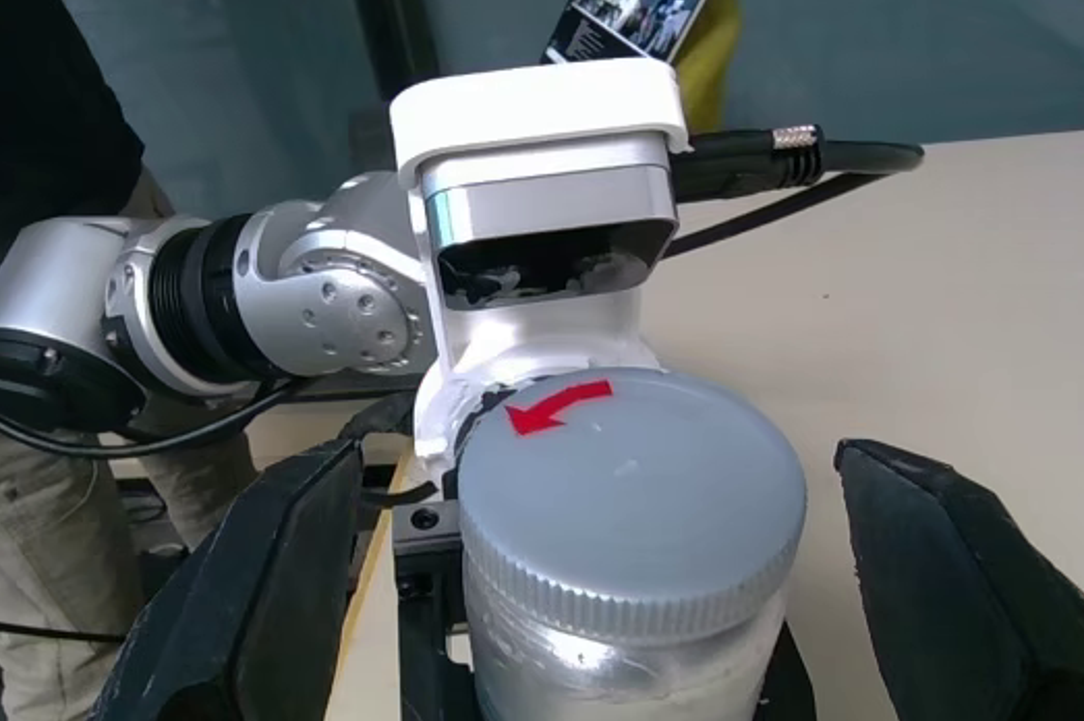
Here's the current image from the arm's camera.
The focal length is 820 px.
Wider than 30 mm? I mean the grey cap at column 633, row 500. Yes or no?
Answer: Yes.
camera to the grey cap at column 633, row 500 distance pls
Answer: 0.112 m.
